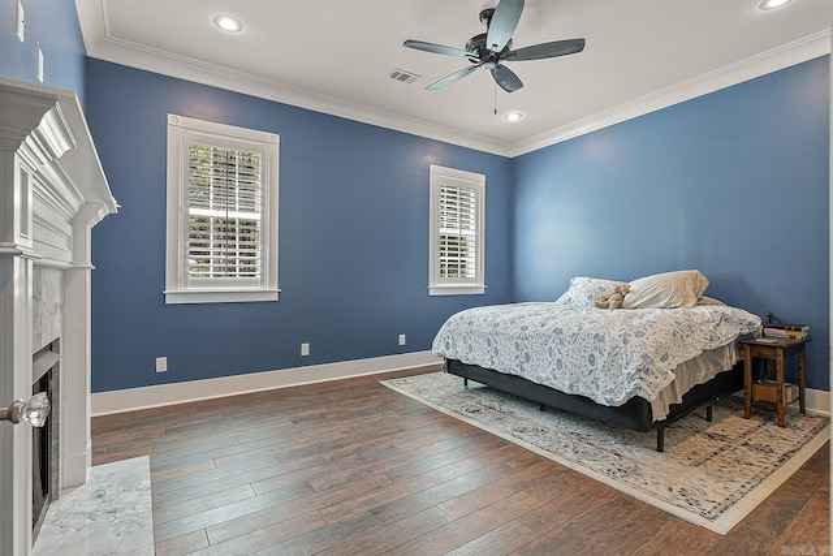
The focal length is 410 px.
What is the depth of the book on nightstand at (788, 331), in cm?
312.7
